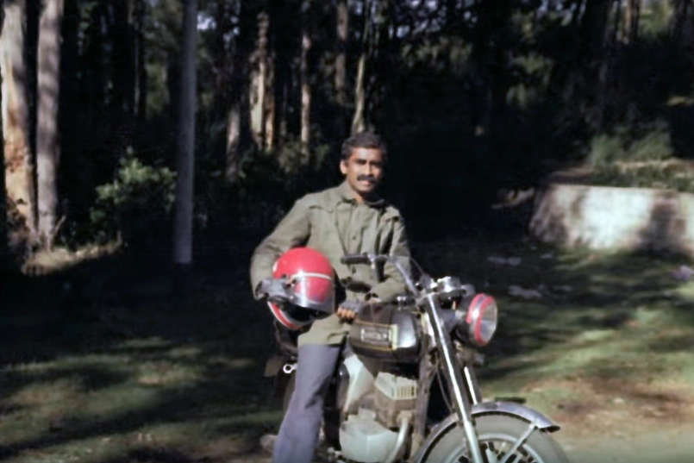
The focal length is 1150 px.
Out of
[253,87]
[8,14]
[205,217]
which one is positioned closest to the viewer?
[8,14]

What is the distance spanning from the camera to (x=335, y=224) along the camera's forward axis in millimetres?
5219

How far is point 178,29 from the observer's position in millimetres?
61812

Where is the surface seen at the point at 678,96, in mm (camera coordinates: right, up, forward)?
(9872, 4011, 34438)

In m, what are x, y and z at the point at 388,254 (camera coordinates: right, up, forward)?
(0.19, -0.10, 5.19)

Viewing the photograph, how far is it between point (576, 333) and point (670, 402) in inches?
137

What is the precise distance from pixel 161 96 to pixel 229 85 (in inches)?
1731

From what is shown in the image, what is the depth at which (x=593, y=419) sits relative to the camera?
835cm

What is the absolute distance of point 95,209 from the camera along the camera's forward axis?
17781 mm

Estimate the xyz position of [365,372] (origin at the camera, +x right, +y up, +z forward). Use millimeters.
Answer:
(84, -620, 5094)

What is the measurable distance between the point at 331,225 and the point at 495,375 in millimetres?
5383

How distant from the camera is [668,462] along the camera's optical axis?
7.00m

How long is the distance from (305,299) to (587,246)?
47.7 feet

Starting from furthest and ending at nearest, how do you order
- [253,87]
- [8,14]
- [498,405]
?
[253,87]
[8,14]
[498,405]

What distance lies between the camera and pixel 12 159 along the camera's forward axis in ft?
55.2

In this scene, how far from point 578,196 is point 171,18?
153 feet

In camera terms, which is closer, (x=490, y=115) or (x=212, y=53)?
(x=490, y=115)

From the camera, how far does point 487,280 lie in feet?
52.4

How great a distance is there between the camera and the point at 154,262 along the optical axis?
16.5 meters

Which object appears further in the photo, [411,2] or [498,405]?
[411,2]

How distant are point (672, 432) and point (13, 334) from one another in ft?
24.2

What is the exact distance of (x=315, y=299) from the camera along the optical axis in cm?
479

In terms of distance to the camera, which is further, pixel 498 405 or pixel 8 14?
pixel 8 14
